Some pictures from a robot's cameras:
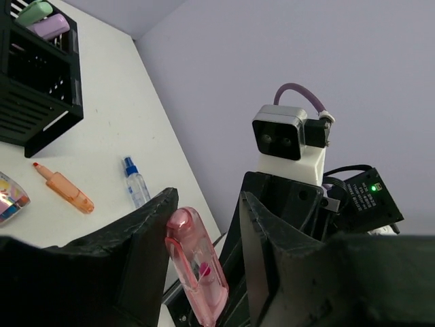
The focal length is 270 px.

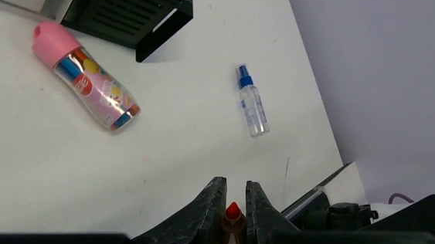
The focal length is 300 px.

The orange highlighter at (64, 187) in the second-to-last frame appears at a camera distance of 0.415 metres.
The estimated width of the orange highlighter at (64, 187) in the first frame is 0.026 metres.
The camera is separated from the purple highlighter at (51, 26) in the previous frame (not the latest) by 0.375 metres.
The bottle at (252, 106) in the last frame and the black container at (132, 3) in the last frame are 0.275 metres apart.
